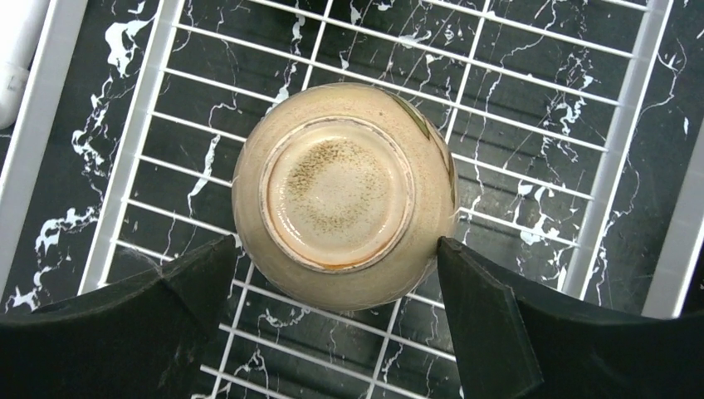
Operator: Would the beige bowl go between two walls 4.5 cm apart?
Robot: no
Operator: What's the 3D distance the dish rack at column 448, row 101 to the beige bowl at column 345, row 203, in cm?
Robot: 14.1 cm
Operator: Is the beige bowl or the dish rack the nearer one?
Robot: the beige bowl
